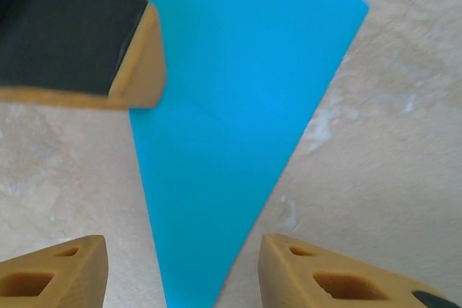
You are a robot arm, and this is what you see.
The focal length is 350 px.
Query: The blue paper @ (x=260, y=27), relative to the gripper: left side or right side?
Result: Right.
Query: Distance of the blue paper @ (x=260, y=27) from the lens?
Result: 19.4cm.
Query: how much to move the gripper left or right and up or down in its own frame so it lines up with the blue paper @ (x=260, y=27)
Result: 4.2cm to the right / 3.5cm up.
